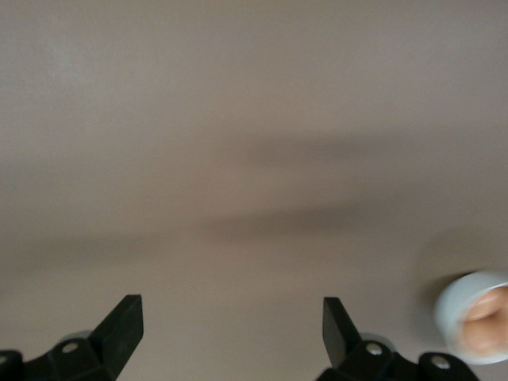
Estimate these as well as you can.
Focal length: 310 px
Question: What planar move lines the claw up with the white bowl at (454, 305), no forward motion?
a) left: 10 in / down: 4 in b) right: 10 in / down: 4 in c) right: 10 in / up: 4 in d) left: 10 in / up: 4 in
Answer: b

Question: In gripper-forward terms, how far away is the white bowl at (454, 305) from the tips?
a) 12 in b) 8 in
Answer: b

